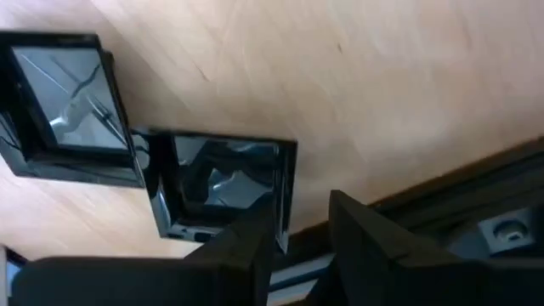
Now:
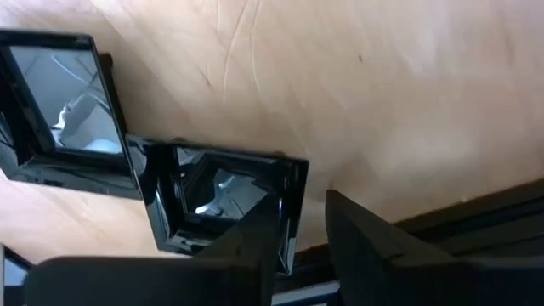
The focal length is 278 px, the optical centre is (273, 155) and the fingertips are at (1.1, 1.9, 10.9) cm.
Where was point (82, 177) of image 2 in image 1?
[85, 171]
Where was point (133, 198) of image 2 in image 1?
[135, 188]
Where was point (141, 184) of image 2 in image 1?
[144, 173]
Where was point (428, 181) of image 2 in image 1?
[407, 158]
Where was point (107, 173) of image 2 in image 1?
[109, 166]
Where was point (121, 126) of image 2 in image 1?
[124, 119]
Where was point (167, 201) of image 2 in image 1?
[168, 190]
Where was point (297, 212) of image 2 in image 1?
[290, 195]
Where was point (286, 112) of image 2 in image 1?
[275, 101]
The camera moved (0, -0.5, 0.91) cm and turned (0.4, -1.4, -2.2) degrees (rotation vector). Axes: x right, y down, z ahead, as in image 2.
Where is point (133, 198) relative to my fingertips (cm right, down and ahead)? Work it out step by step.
Same point in image 1: (135, 188)
Lens distortion: small
With the camera's turn undone = (135, 188) rotated by (-0.4, 1.4, 2.2) degrees = (142, 184)
Disparity in y = 184 − 198 = -14 px
Pixels from centre = 184 − 155 = 29 px
Depth = (focal length × move down − pixels from centre × move ahead) / disparity = (278 × (-0.5) − 29 × 0.91) / (-14) = (-139 − 26.39) / (-14) = -165.39 / (-14) = 11.8 cm
Right of the camera = (x − centre x) × depth / focal length = (133 − 273) × 11.8 / 278 = -5.9 cm
Down from the camera = (y − centre y) × depth / focal length = (198 − 155) × 11.8 / 278 = 1.8 cm
From the fingertips = (right, down, depth) − fingertips = (-5.9, 1.8, 11.8) − (1.1, 1.9, 10.9) = (-7.0, -0.1, 0.9) cm
Is that point where the fingertips would close? no
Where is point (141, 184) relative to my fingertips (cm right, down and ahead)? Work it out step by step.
Same point in image 1: (144, 173)
Lens distortion: small
With the camera's turn undone = (144, 173) rotated by (-0.4, 1.4, 2.2) degrees = (151, 170)
Disparity in y = 170 − 184 = -14 px
Pixels from centre = 170 − 155 = 15 px
Depth = (focal length × move down − pixels from centre × move ahead) / disparity = (278 × (-0.5) − 15 × 0.91) / (-14) = (-139 − 13.65) / (-14) = -152.65 / (-14) = 10.9 cm
Right of the camera = (x − centre x) × depth / focal length = (141 − 273) × 10.9 / 278 = -5.2 cm
Down from the camera = (y − centre y) × depth / focal length = (184 − 155) × 10.9 / 278 = 1.1 cm
From the fingertips = (right, down, depth) − fingertips = (-5.2, 1.1, 10.9) − (1.1, 1.9, 10.9) = (-6.3, -0.8, 0.0) cm
Is that point where the fingertips would close? no
